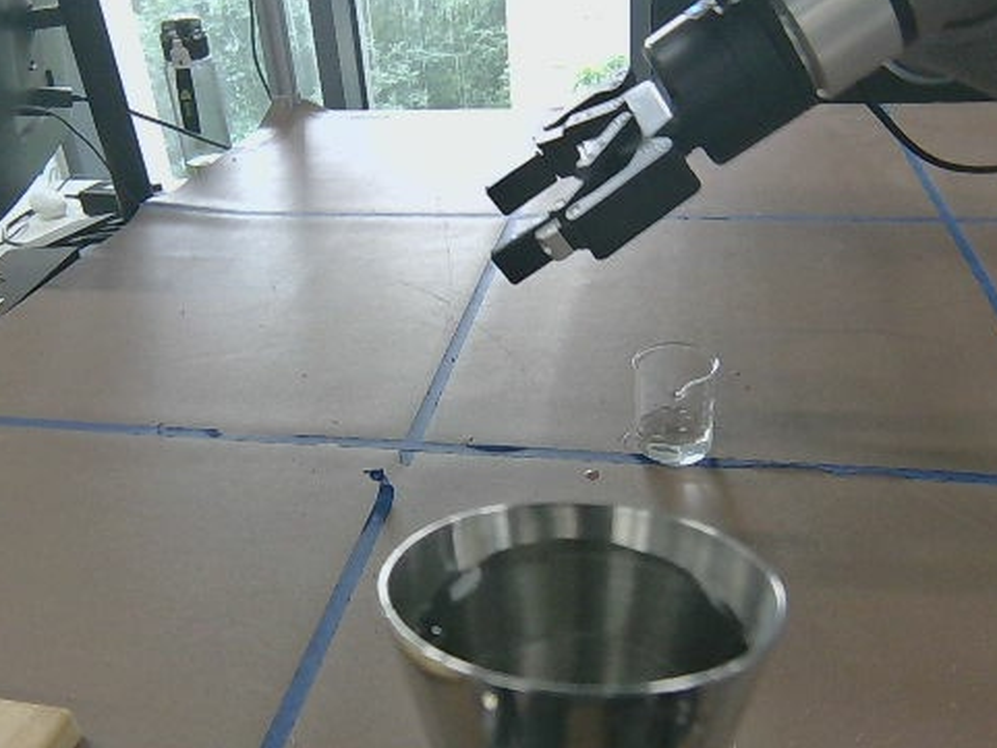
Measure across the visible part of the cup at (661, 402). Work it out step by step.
Real size ~ 4.5 cm
Endpoints: (634, 401), (711, 405)
Size in the image = sqrt((711 - 634)**2 + (405 - 401)**2) = 77 px
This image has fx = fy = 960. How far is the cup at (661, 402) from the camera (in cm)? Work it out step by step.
Depth = focal length * real size / size in the image = 960 * 4.5 / 77 = 56.1 cm
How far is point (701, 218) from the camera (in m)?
0.913
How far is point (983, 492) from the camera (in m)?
0.537
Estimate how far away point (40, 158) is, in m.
1.040
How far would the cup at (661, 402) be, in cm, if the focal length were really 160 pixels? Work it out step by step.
Depth = focal length * real size / size in the image = 160 * 4.5 / 77 = 9.4 cm
